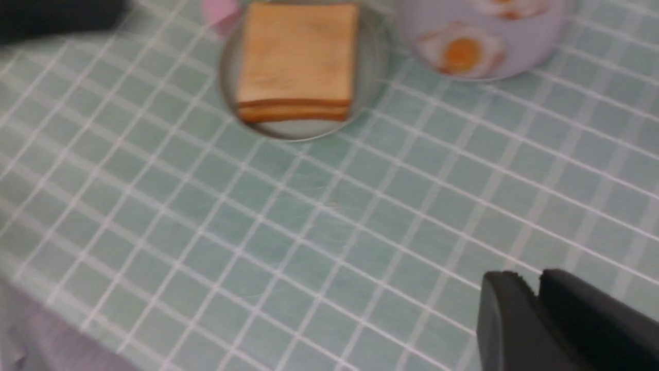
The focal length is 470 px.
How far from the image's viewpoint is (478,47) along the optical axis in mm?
511

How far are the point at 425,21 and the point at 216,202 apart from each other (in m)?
0.31

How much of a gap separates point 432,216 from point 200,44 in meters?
0.34

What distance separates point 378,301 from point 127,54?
419 mm

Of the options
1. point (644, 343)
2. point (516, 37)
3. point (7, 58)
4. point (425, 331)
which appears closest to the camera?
point (644, 343)

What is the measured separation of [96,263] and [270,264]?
0.18 m

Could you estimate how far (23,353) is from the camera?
0.55 metres

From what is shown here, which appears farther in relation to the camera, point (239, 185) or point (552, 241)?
point (239, 185)

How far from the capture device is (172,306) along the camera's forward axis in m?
0.46

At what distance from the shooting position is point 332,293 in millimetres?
453

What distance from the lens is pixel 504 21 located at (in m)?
0.52

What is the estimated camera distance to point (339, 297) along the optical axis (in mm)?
451

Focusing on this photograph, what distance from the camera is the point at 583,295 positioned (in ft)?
0.31

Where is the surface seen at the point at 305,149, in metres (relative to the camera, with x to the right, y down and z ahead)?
(-0.038, -0.049, 0.505)

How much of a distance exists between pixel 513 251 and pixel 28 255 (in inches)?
19.63

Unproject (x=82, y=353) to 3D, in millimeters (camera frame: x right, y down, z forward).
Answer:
(-300, 186, 547)

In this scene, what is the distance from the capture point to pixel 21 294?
1.696ft

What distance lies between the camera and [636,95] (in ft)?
1.60

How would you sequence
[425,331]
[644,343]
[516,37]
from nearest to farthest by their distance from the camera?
[644,343], [425,331], [516,37]

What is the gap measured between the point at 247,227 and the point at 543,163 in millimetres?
308

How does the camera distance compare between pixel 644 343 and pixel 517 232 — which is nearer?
pixel 644 343

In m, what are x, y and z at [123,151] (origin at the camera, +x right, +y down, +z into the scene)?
(-0.243, -0.047, 0.526)

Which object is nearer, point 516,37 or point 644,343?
point 644,343
